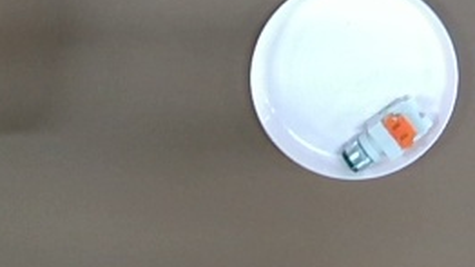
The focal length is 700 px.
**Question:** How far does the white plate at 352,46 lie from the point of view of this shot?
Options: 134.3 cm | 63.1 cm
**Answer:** 63.1 cm

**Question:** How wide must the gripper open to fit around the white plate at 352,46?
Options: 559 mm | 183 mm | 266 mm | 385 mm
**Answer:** 183 mm

